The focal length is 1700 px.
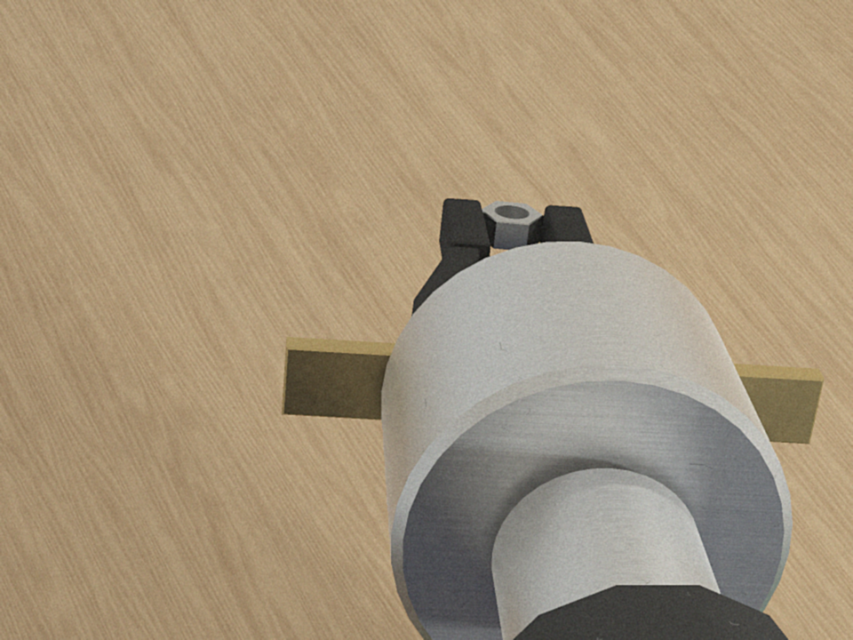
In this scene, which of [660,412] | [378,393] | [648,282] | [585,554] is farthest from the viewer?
[378,393]

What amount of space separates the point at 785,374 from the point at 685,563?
107 mm

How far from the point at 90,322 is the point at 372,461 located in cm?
38.8

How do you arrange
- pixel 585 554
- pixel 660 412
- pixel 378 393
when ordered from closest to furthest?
pixel 585 554
pixel 660 412
pixel 378 393

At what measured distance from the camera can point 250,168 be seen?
87.06 inches

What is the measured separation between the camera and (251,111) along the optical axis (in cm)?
227.7

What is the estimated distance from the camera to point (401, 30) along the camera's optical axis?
2401 millimetres

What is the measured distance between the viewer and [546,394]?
1.066 feet

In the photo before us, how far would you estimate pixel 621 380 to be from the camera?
32.5 cm

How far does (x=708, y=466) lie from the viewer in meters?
0.334

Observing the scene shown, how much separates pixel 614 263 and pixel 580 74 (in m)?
2.036

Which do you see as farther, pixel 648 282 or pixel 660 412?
pixel 648 282

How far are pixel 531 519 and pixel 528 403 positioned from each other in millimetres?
22

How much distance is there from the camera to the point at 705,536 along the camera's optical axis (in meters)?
0.341

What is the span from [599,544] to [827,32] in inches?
89.70

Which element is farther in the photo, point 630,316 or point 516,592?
point 630,316

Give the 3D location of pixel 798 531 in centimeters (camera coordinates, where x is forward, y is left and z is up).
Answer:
(192.3, -42.1, -23.9)

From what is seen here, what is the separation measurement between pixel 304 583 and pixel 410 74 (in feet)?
2.673

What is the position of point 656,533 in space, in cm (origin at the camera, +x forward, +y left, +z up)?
(31.1, -4.2, -3.9)

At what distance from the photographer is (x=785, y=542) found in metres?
0.344

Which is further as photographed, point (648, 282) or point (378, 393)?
point (378, 393)

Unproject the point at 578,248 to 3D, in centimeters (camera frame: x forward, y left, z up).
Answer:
(37.6, -3.4, 1.6)

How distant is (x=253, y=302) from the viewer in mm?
2071
